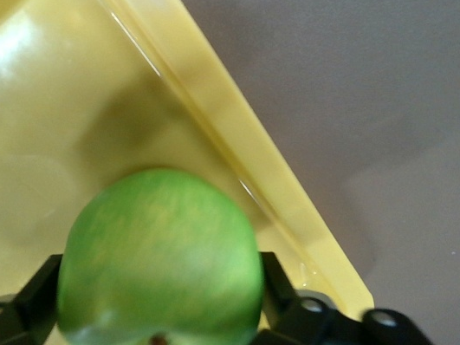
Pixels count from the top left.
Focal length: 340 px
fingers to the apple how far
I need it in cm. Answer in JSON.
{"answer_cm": 6.1}
